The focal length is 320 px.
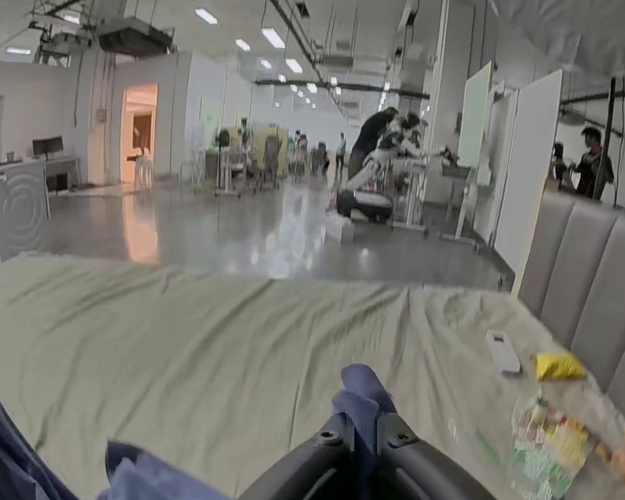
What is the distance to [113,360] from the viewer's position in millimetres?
527

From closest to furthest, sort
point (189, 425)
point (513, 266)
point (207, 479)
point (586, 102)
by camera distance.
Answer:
point (207, 479) → point (189, 425) → point (513, 266) → point (586, 102)

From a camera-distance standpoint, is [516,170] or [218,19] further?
[218,19]

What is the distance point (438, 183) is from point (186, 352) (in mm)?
5151

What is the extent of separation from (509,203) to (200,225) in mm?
3296

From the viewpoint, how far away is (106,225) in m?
3.611

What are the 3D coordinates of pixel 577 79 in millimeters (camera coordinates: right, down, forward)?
(6703, -4863, 5778)

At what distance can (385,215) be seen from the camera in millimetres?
3909

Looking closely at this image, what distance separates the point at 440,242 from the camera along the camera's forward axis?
132.13 inches

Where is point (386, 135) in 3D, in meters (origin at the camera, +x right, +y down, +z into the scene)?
(0.878, -1.445, 3.789)

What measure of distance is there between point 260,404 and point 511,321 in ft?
2.162

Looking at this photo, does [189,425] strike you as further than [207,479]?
Yes

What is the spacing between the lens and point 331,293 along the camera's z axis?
0.864m

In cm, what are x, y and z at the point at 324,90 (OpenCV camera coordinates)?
(15.6, -367.8, 690.4)

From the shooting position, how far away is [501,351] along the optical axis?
58.0 centimetres

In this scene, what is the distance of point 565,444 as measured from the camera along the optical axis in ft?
0.917

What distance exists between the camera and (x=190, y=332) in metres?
0.645

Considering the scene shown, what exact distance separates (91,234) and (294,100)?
5525 mm

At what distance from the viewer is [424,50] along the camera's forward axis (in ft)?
19.697

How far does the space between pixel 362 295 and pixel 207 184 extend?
6.058 m

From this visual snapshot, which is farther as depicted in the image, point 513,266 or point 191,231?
point 191,231

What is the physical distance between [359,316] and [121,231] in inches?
139.41

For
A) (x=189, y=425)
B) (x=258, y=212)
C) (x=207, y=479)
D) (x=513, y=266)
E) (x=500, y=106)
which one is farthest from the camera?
(x=258, y=212)
